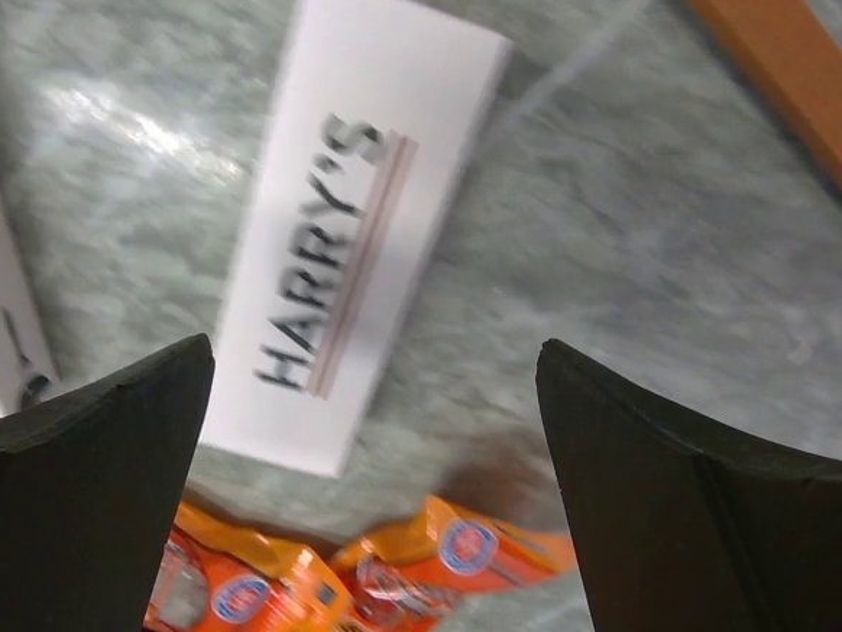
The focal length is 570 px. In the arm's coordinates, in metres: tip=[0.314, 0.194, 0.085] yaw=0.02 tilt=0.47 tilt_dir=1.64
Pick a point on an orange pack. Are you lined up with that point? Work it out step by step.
Orange pack: at (405, 573)
Going straight down, the gripper lands at: (378, 291)
Offset right in the picture ~ 0.009 m
Offset up in the picture ~ -0.138 m
Picture right, in the arm's axes = (cos(yaw), sin(yaw)) = (cos(0.02), sin(0.02)) = (1.000, 0.020)
Picture up, in the arm's axes = (-sin(yaw), cos(yaw)) = (-0.020, 1.000)
Move = offset right * picture right + offset up * picture up = 0.009 * (1.000, 0.020) + (-0.138) * (-0.020, 1.000) = (0.012, -0.138) m
Target = tip + move = (0.314, 0.194) + (0.012, -0.138) = (0.326, 0.056) m
Distance to move = sqrt(0.012**2 + (-0.138)**2) = 0.139 m
Lined up (within 0.02 m)? 0.139 >= 0.02, so no
